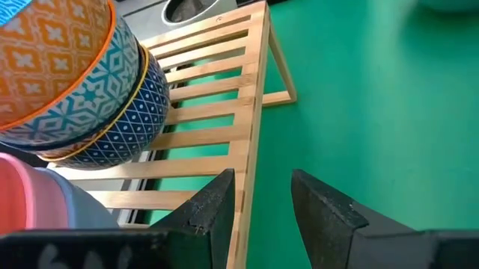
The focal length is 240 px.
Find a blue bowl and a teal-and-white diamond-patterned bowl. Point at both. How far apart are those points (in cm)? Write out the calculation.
Blue bowl: pixel (88, 215), depth ≈ 13.1 cm
Teal-and-white diamond-patterned bowl: pixel (95, 99), depth ≈ 14.2 cm
Offset in the image plane ≈ 6.5 cm
Depth offset = 14.2 − 13.1 = 1.1 cm
Straight-line distance = √(offset in the image plane² + depth offset²) = √(6.5² + 1.1²) = 6.6 cm
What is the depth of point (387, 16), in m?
0.40
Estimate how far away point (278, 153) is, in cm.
36.1
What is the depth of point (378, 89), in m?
0.35
